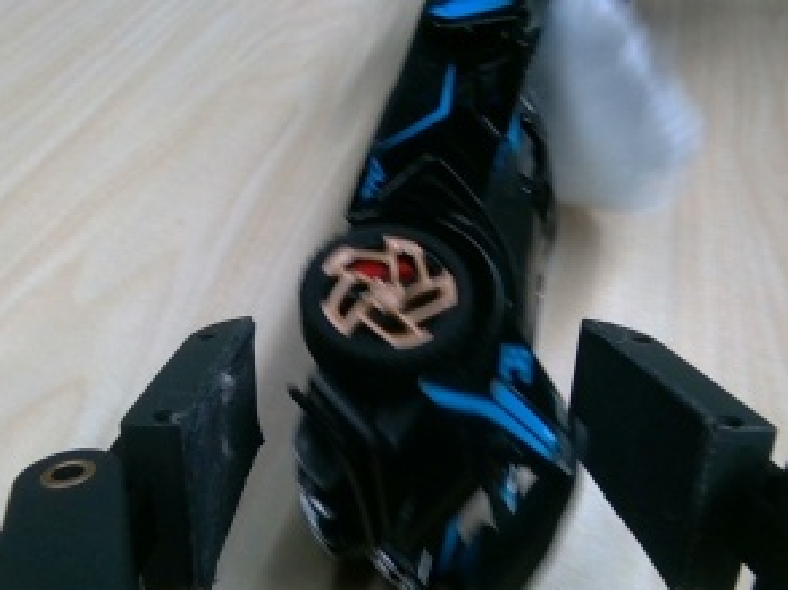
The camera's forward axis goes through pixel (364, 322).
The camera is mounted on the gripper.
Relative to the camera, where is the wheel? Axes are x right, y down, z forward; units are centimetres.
0.4, -0.2, 8.1
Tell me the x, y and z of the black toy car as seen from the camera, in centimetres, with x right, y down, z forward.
0.9, 1.6, 7.9
